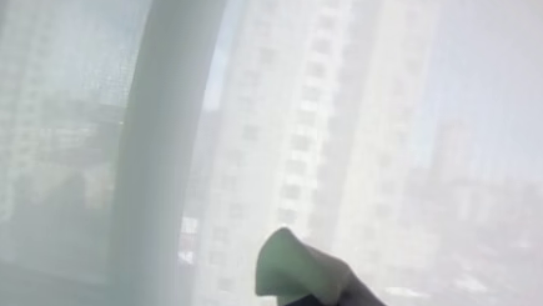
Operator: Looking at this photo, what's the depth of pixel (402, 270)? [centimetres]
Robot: 77.4 centimetres.
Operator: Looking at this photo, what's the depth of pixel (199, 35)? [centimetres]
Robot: 75.0 centimetres.
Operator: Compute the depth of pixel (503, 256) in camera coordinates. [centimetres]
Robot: 78.1 centimetres.
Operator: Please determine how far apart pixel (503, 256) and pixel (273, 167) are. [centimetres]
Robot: 51.0 centimetres.
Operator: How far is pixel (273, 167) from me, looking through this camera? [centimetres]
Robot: 76.0 centimetres.
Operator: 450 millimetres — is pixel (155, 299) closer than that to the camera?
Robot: No.
